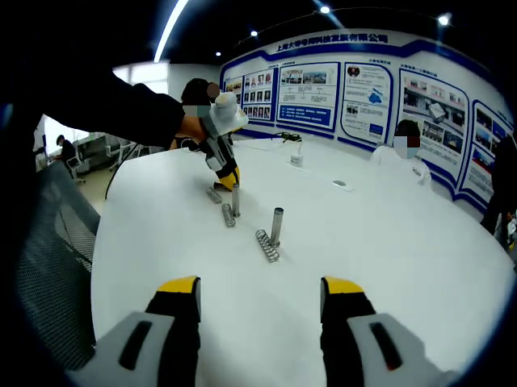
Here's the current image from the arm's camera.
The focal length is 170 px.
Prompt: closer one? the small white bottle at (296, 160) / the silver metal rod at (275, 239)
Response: silver metal rod

